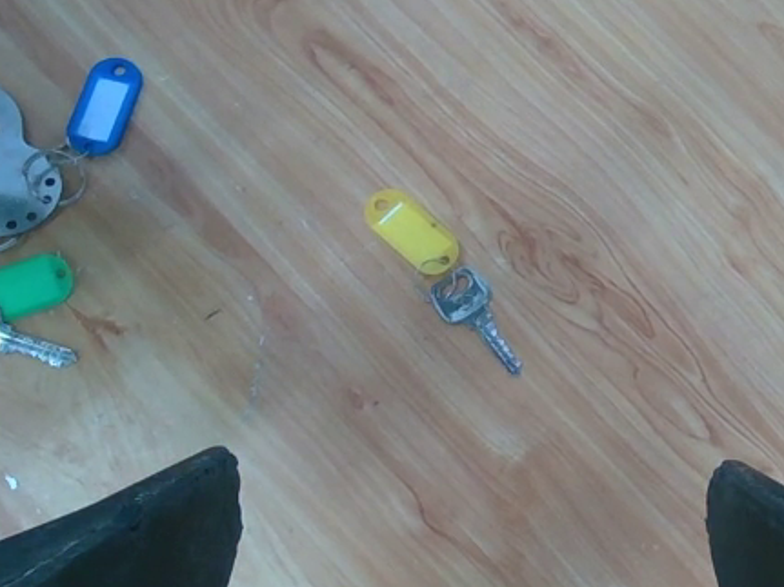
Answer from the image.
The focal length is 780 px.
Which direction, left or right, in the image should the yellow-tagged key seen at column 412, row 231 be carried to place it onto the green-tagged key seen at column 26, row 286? left
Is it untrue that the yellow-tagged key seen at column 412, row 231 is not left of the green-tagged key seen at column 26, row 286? no
